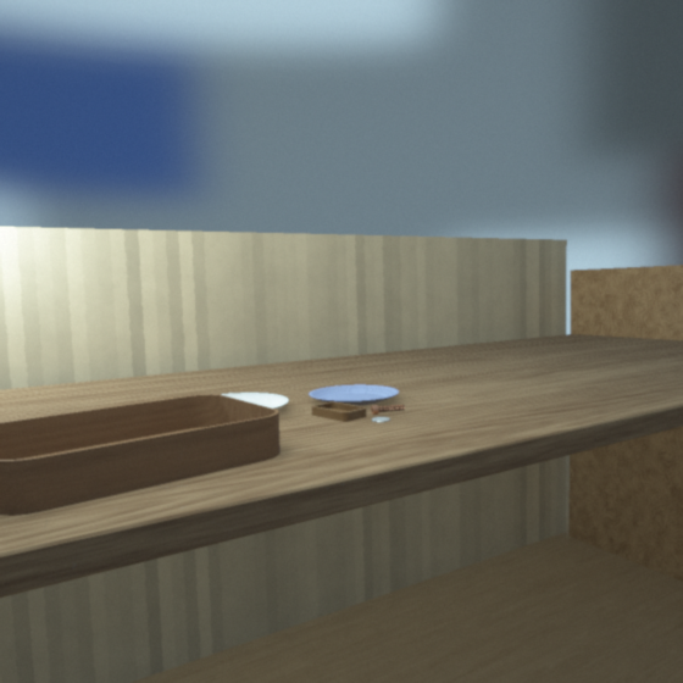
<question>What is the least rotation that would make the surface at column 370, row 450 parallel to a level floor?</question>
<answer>0°</answer>
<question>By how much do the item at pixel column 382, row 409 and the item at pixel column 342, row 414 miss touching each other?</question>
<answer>1.0 cm</answer>
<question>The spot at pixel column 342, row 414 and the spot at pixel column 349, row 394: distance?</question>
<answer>17.2 cm</answer>
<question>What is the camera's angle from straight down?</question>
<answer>85°</answer>
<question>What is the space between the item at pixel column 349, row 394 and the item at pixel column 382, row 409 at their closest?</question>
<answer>3.4 cm</answer>
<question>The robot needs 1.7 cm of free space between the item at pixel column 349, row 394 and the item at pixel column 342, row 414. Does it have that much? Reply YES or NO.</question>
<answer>NO</answer>
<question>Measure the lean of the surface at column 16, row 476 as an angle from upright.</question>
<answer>0°</answer>
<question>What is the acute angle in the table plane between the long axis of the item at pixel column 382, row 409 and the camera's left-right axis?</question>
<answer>16°</answer>
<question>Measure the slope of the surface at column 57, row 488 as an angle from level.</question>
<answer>90°</answer>
